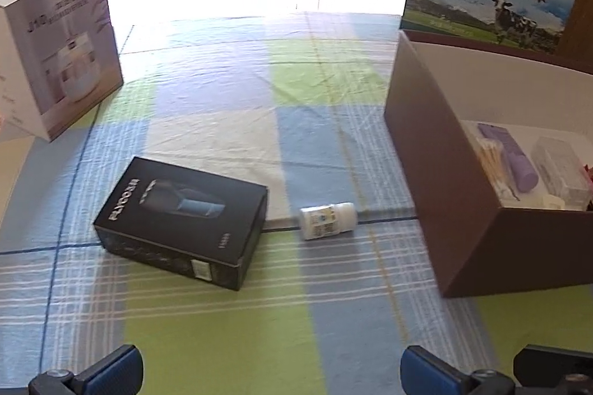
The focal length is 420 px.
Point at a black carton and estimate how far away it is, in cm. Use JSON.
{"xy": [181, 223], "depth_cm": 31.5}
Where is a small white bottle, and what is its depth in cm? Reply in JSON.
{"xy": [328, 221], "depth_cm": 35.1}
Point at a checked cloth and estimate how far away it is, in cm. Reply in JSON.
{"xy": [225, 352], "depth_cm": 30.2}
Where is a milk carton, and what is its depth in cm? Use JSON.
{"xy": [488, 4], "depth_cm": 51.1}
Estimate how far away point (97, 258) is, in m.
0.345
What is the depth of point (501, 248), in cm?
27.1
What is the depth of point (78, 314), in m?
0.313
